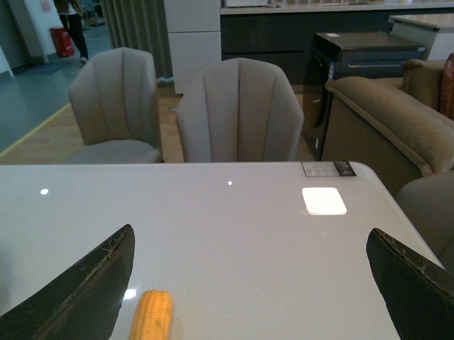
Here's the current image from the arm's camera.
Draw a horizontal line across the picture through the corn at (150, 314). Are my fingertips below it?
No.
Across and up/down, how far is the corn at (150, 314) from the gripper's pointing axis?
It's 11.3 cm to the left and 28.9 cm down.
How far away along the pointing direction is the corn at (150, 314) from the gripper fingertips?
Roughly 15.8 cm ahead of the tips.
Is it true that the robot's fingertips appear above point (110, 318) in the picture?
Yes.
